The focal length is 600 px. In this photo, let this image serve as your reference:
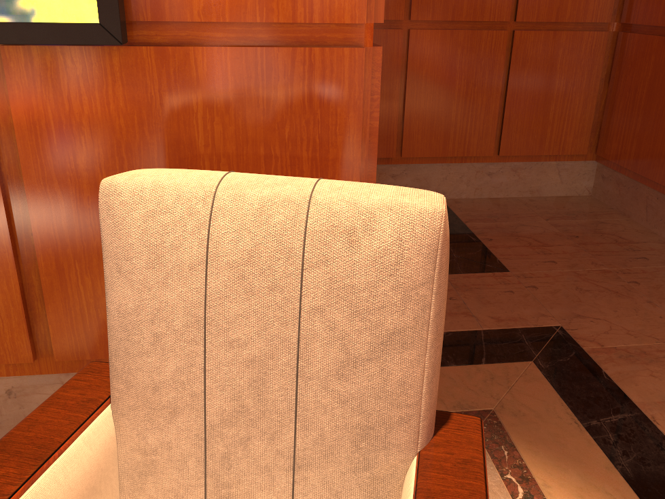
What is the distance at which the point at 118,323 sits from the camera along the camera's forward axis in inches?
38.0

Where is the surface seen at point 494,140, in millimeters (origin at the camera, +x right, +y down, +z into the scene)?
(1011, -679, 3739)

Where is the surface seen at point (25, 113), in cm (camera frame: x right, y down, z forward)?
(-65, -29, 125)

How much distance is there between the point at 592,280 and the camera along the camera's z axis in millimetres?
2834

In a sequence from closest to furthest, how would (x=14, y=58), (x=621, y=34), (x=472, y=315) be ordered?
(x=14, y=58)
(x=472, y=315)
(x=621, y=34)

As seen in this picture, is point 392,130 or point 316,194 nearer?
point 316,194

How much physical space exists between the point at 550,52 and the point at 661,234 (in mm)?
1230

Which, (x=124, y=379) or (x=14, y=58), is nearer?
(x=124, y=379)

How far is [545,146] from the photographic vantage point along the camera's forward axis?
12.5 feet

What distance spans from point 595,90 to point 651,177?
69 centimetres

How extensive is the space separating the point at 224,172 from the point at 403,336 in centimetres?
38

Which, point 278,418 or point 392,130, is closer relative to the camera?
point 278,418

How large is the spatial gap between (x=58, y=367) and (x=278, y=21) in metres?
1.01

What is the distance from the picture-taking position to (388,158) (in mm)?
3716

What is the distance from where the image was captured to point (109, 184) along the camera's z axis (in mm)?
923

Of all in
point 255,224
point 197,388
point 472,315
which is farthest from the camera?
point 472,315

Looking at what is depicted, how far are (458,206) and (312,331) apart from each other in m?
3.03

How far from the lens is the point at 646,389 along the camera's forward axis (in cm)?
206

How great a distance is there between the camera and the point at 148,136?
1308mm

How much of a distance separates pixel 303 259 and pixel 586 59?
11.1 ft

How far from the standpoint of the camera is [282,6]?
4.07 ft

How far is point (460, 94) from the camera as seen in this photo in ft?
11.8

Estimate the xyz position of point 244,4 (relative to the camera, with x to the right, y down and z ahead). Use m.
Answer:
(-0.18, -0.51, 1.23)
